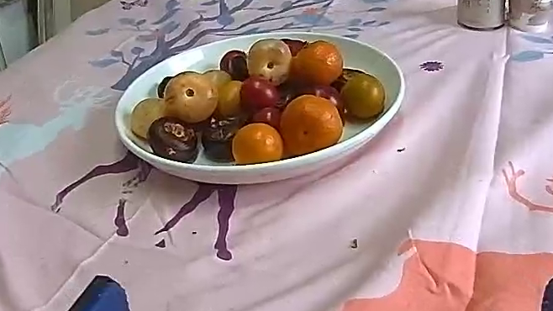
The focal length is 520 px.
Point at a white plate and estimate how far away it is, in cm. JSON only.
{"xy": [359, 56], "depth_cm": 51.2}
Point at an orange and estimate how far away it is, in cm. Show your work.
Location: (313, 124)
Edge pixels: (280, 129), (340, 116)
Span in pixels = sqrt((340 - 280)^2 + (129 - 116)^2) = 61 px
Actual span: about 4.5 cm
Distance = focal length * actual span / span in pixels = 520 * 4.5 / 61 = 38.4 cm
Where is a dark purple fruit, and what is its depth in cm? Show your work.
Location: (172, 139)
Edge pixels: (148, 133), (198, 146)
Span in pixels = sqrt((198 - 148)^2 + (146 - 133)^2) = 52 px
Actual span: about 4.1 cm
Distance = focal length * actual span / span in pixels = 520 * 4.1 / 52 = 41.0 cm
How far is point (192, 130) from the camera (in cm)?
40.9
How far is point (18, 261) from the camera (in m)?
0.309
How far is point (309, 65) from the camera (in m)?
0.433
